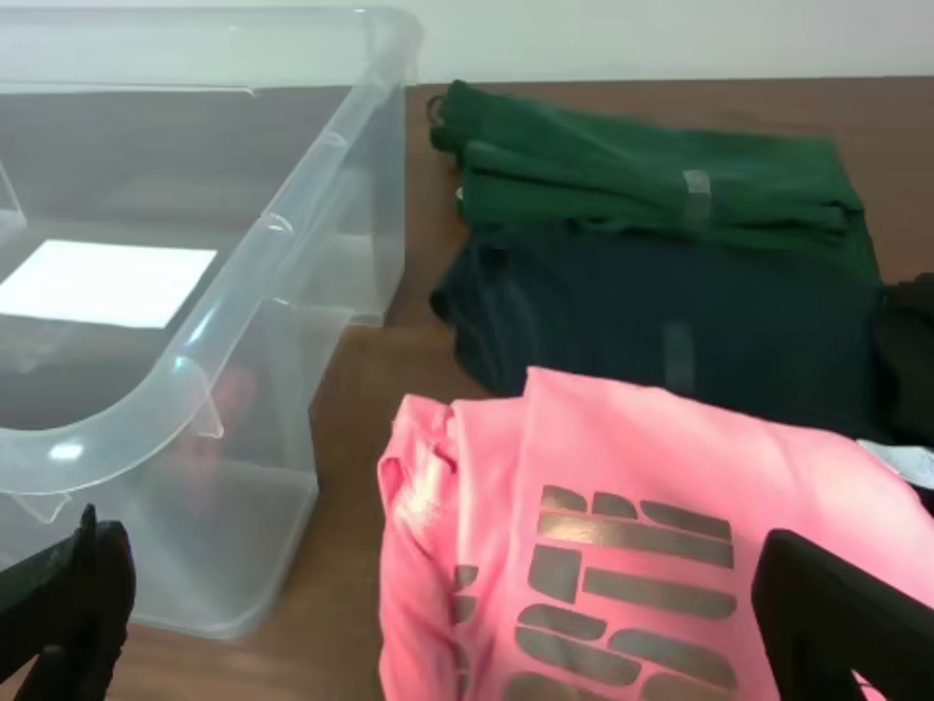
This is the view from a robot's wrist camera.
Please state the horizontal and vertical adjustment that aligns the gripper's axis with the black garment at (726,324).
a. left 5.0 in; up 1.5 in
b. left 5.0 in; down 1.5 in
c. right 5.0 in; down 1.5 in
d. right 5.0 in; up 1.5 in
c

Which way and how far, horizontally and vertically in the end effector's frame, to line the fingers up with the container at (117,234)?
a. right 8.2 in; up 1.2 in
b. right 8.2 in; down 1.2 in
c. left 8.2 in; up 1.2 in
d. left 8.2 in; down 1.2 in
d

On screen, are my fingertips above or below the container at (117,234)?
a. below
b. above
a

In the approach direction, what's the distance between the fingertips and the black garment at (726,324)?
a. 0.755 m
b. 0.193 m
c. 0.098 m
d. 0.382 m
b

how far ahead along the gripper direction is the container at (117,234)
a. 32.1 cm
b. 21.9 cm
a

